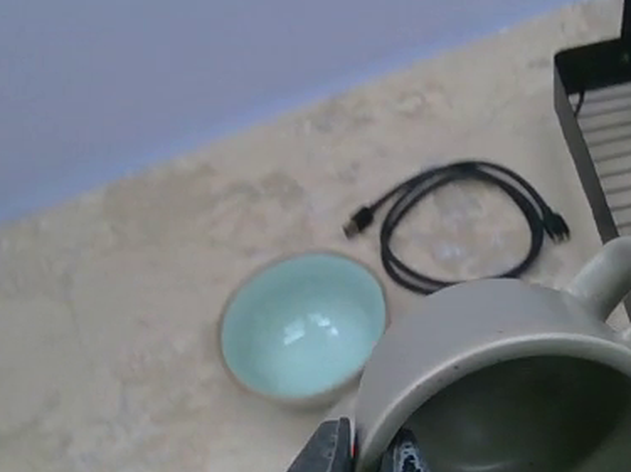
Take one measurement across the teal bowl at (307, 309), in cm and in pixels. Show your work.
Actual size ≈ 11.3 cm
Edges: (264, 397), (336, 253)
Size in pixels = √((336 − 264)² + (397 − 253)²) = 161 px
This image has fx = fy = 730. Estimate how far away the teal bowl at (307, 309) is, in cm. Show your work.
Depth = focal length × actual size / size in pixels = 730 × 11.3 / 161 = 51.2 cm
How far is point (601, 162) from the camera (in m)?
0.592
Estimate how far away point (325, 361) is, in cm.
51.3
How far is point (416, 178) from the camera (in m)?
0.624
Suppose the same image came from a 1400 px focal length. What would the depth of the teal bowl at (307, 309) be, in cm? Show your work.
Depth = focal length × actual size / size in pixels = 1400 × 11.3 / 161 = 98.3 cm
